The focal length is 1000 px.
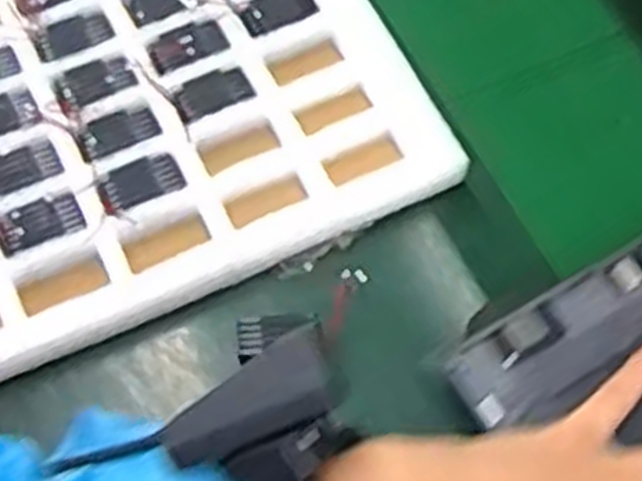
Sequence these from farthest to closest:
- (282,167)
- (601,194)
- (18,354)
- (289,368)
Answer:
(601,194) → (282,167) → (18,354) → (289,368)

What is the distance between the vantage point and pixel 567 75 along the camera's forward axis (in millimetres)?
588

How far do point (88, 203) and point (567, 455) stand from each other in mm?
256

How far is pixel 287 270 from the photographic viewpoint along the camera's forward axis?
0.51 metres

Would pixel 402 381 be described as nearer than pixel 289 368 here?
No

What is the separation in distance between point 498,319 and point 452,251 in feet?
0.19

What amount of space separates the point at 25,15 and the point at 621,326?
0.35 metres

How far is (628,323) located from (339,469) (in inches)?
7.00

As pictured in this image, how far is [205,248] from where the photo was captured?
1.596 feet

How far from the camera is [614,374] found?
0.46 meters

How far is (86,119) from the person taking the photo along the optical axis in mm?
516

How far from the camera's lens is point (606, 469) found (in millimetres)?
414

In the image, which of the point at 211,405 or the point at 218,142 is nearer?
the point at 211,405

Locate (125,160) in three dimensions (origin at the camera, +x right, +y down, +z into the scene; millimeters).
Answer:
(-100, -41, 508)

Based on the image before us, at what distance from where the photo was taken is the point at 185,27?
540 millimetres

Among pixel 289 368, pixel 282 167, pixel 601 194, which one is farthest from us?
pixel 601 194

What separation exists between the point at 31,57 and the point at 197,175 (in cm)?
11.8

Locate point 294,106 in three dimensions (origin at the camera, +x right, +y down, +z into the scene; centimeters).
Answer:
(-1.4, -7.1, 52.6)

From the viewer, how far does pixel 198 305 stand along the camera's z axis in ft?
1.66

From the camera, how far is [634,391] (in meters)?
0.45

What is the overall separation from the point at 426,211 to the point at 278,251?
0.08 m

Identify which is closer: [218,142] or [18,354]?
[18,354]

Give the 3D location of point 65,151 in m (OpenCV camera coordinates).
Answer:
(-0.131, -0.045, 0.508)
